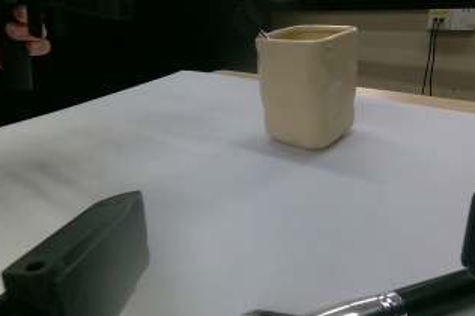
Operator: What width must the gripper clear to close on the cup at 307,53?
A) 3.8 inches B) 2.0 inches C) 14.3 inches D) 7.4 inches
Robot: A)
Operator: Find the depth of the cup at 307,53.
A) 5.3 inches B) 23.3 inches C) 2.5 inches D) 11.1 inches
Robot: D)
